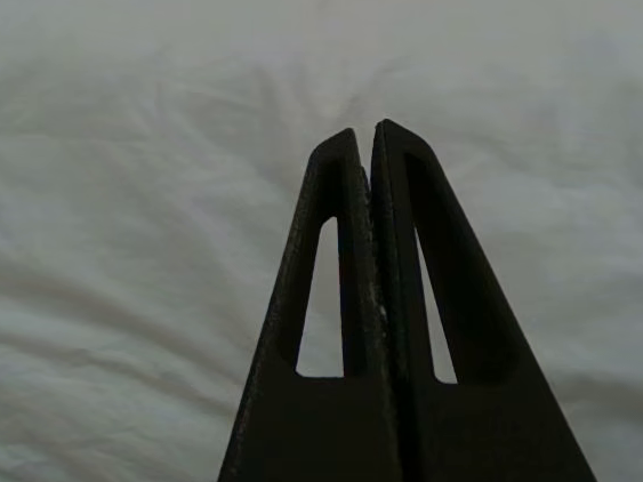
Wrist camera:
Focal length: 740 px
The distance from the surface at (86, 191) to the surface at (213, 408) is 0.177 m.
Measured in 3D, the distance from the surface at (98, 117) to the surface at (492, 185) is 0.260 m.
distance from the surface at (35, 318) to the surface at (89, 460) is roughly 0.118 m
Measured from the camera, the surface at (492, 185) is 0.464 m away.
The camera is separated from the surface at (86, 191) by 0.493 m.
